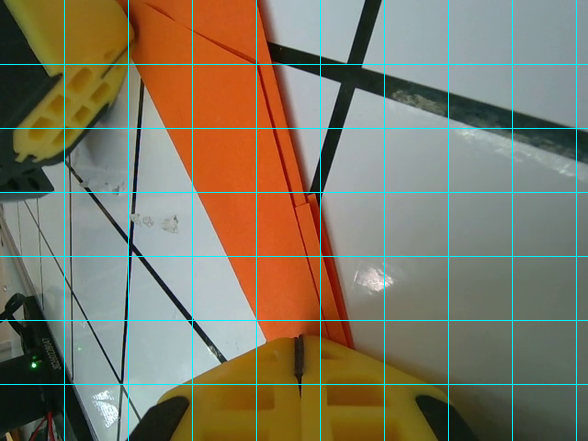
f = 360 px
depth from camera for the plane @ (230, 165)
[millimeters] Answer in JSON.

{"result_mm": 106}

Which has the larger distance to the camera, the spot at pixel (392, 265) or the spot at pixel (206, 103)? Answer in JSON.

{"result": "spot at pixel (206, 103)"}

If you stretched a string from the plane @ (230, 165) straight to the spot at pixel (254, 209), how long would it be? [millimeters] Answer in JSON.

{"result_mm": 16}

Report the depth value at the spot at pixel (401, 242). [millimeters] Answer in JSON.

{"result_mm": 72}

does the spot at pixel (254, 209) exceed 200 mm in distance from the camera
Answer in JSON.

{"result": false}

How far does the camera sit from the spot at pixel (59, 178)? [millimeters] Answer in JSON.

{"result_mm": 259}

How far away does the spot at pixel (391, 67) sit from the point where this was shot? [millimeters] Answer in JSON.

{"result_mm": 68}

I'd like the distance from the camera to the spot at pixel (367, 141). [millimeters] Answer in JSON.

{"result_mm": 74}

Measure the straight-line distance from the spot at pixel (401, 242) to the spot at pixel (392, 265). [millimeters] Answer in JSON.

{"result_mm": 5}

